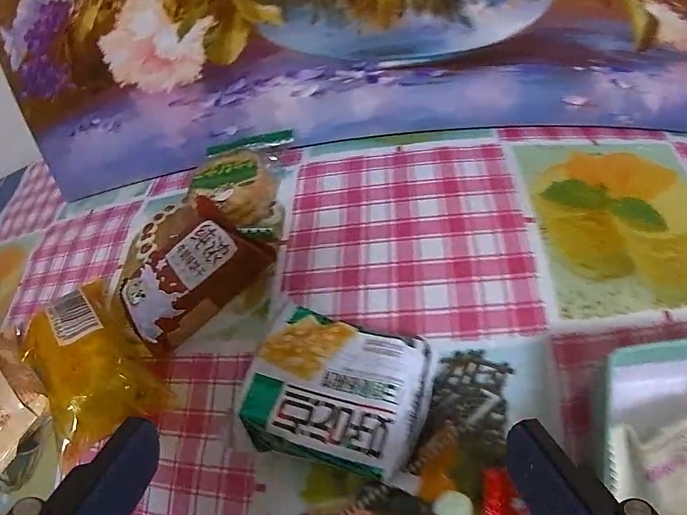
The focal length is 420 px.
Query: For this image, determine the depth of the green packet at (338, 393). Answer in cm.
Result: It's about 14.5 centimetres away.
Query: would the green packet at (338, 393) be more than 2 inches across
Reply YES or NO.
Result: YES
